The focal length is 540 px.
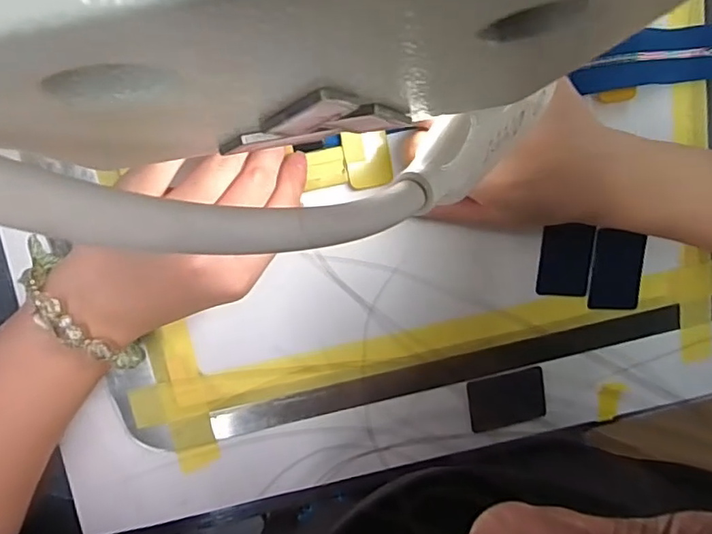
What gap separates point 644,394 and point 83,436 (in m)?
0.400

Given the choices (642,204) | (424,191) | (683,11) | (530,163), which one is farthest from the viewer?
(683,11)

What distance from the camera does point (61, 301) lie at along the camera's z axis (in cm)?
24.6

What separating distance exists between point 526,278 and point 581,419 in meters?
0.109

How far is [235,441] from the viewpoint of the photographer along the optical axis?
33.2 cm

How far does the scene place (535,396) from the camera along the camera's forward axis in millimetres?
354

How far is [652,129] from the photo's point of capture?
0.335 meters

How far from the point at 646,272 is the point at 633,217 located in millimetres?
74

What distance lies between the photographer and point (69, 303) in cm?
24.7

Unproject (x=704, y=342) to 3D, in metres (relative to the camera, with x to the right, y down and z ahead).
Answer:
(0.235, 0.051, 0.364)

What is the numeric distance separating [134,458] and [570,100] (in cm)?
30.7

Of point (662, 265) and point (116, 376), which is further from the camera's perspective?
point (662, 265)

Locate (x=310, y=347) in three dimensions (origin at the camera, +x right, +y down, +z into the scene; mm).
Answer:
(-30, 52, 347)

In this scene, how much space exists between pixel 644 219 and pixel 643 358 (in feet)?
0.575

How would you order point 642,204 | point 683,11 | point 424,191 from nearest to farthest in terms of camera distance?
1. point 424,191
2. point 642,204
3. point 683,11

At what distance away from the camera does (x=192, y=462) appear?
31.4 cm

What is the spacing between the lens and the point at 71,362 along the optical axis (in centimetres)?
25.1

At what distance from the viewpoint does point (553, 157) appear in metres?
0.268

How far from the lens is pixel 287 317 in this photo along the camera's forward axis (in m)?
0.344

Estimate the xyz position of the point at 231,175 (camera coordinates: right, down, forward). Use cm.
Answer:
(-5.4, -4.0, 23.6)

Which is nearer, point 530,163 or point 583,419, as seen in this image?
point 530,163

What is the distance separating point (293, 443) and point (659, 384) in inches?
11.29

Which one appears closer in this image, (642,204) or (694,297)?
(642,204)
